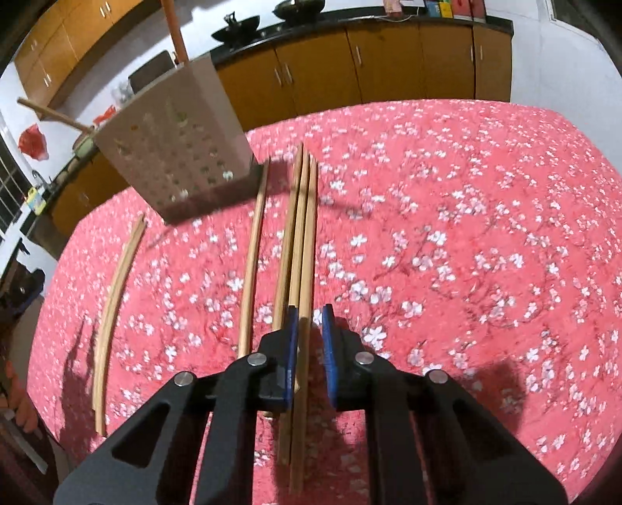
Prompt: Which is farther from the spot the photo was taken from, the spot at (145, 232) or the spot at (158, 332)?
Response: the spot at (145, 232)

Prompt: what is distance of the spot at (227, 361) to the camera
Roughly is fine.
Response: 13 cm

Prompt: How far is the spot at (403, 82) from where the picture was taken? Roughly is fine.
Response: 103 cm

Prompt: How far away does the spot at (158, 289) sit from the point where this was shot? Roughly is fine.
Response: 19 cm

